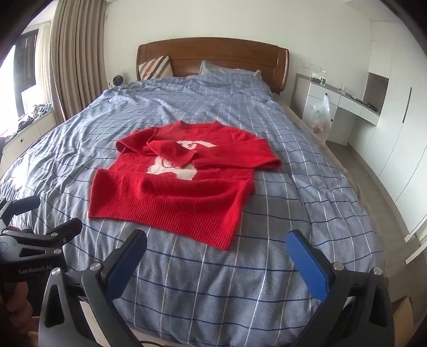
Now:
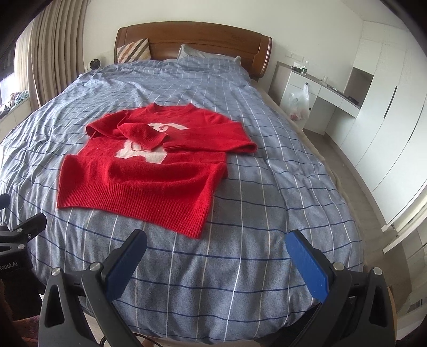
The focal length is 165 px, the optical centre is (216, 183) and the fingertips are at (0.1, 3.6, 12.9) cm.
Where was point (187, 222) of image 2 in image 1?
[217, 235]
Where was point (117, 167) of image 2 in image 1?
[149, 183]
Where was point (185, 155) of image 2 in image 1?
[214, 172]
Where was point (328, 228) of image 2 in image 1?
[349, 240]
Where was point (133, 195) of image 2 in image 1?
[165, 209]
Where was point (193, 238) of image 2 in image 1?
[222, 250]
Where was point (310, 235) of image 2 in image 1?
[332, 246]
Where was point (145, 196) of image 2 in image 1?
[177, 210]
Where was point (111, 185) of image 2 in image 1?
[144, 199]
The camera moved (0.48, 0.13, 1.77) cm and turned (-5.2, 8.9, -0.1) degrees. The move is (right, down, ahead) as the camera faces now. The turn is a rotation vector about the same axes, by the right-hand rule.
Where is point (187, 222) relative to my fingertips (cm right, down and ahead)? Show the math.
In image 1: (217, 235)
Lens distortion: small
Corrected for the turn = (217, 235) rotated by (5.2, -8.9, 0.1) degrees = (191, 219)
Parallax in x = 191 - 187 = 4 px, too small to triangulate
Depth by eye ≈ 22.6 cm
Right of the camera ≈ -4.1 cm
Down from the camera ≈ 5.5 cm
Offset = (right, down, depth) - fingertips = (-4.1, 5.5, 22.6) - (0.1, 3.6, 12.9) = (-4.2, 1.9, 9.7) cm
Between the fingers? no
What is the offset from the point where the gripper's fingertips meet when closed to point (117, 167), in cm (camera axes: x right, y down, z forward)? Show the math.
In image 1: (149, 183)
Lens distortion: too large to triangulate
Depth by eye ≈ 24.0 cm
Right of the camera ≈ -16.7 cm
Down from the camera ≈ -2.7 cm
Offset = (right, down, depth) - fingertips = (-16.7, -2.7, 24.0) - (0.1, 3.6, 12.9) = (-16.8, -6.3, 11.1) cm
Between the fingers? no
